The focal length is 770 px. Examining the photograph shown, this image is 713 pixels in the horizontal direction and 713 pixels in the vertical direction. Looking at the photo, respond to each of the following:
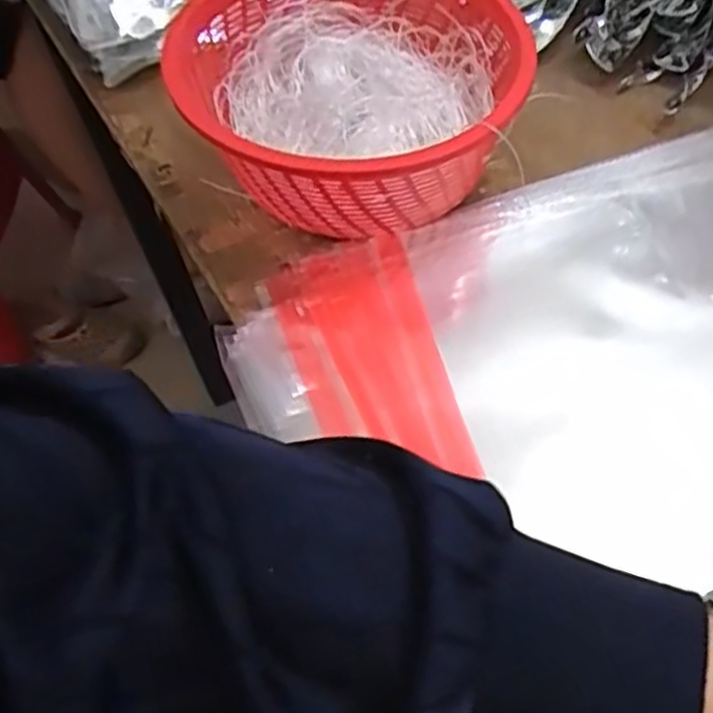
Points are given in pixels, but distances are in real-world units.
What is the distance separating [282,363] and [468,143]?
5.40 inches

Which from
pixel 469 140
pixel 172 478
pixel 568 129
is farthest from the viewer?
pixel 568 129

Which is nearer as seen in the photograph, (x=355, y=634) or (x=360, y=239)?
(x=355, y=634)

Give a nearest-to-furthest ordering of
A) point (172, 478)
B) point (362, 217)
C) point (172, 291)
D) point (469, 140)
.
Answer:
1. point (172, 478)
2. point (469, 140)
3. point (362, 217)
4. point (172, 291)

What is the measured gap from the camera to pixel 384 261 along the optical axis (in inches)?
16.09

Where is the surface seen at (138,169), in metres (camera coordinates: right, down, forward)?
(-0.122, -0.105, 0.486)

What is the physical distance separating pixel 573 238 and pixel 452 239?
6.5cm

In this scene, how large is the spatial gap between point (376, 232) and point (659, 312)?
0.505 feet

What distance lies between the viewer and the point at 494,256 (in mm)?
410

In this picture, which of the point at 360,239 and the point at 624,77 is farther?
the point at 624,77

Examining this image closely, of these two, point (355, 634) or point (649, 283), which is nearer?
point (355, 634)

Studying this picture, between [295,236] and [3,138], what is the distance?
1160mm

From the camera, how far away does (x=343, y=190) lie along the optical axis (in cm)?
37.7

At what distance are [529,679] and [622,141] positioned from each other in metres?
0.35

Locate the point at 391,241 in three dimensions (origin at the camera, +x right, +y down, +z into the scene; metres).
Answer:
(0.021, -0.059, 0.414)

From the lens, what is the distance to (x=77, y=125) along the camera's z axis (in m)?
1.20

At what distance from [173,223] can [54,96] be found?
79.0cm

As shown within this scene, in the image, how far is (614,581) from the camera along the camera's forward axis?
252 millimetres

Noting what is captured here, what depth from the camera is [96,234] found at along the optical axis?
133.8 centimetres

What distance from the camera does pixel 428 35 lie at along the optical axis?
0.47m

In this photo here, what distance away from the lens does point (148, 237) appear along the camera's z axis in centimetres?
129.5

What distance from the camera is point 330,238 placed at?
0.42 metres

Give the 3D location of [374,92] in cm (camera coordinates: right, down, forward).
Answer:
(1.3, -14.3, 44.4)
